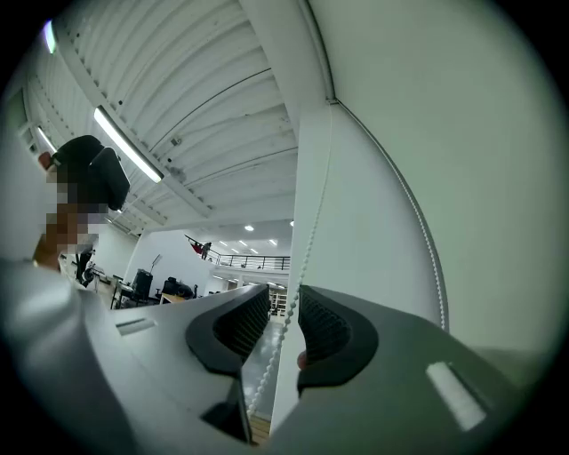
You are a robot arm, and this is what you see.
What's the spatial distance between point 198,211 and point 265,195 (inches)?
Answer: About 45.6 inches
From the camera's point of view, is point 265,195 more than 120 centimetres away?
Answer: Yes
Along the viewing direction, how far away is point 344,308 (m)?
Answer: About 0.065 metres
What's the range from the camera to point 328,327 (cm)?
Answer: About 6.7 centimetres
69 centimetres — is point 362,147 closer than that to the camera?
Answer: Yes
